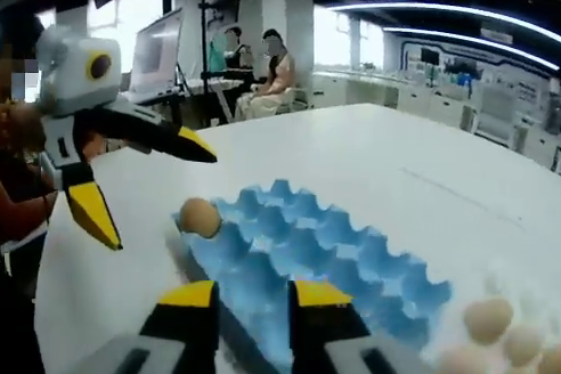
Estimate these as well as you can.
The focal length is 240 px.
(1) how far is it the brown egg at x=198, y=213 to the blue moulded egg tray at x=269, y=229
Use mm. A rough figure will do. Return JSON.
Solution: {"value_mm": 70}
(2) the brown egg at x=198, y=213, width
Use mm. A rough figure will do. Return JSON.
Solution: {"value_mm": 40}
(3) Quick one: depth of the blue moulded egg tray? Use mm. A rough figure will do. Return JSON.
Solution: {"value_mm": 231}
